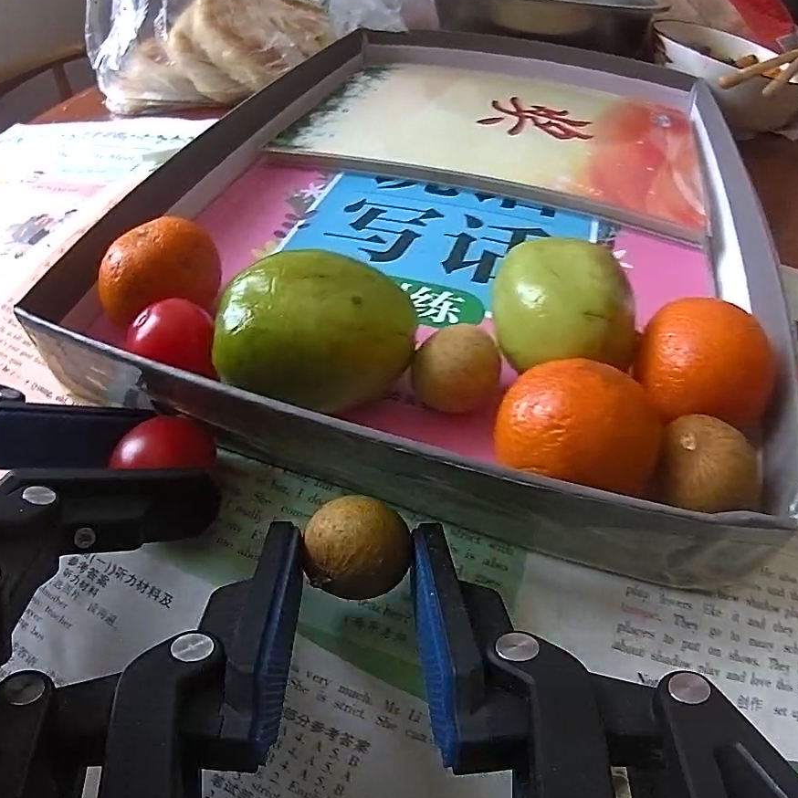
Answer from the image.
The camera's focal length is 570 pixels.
Would you mind estimating how wide the small brown longan seen at x=356, y=547 is in inches? 0.9
